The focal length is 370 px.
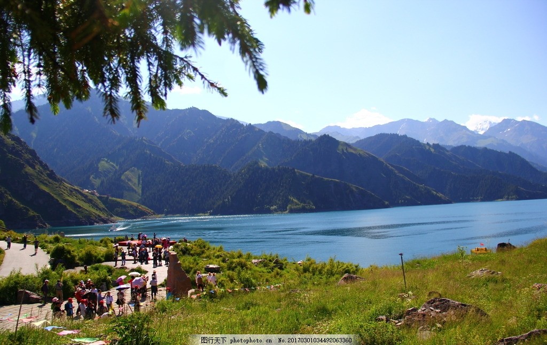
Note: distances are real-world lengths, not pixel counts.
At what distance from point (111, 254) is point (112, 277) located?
24.7 ft

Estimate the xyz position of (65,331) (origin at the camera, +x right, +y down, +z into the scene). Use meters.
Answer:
(-5.42, 4.16, 9.57)

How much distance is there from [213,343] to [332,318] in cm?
406

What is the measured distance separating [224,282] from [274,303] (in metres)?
9.06

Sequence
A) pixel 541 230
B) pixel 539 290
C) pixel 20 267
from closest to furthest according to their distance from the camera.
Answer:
pixel 539 290, pixel 20 267, pixel 541 230

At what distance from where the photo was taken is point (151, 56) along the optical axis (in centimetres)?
338

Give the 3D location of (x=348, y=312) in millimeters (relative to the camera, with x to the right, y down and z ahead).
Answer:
(2304, 4319, 11352)

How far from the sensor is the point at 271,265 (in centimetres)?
3098

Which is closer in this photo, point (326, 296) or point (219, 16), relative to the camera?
point (219, 16)

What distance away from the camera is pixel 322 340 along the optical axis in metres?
8.35

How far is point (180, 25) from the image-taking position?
2801 millimetres

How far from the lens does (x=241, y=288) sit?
1952 centimetres

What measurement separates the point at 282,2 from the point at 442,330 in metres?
8.57

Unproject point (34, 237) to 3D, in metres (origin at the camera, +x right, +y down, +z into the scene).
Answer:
(-27.55, 7.48, 42.31)

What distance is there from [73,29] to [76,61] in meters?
0.41

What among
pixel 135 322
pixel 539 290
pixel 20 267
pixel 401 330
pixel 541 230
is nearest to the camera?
pixel 135 322

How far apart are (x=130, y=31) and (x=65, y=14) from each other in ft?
1.60

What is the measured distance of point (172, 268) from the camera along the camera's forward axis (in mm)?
19406

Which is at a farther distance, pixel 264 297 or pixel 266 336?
pixel 264 297

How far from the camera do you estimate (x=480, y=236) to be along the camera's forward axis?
70250 millimetres

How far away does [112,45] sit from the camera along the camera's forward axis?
319cm

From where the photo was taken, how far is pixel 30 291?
18703 mm

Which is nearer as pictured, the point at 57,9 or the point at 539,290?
the point at 57,9
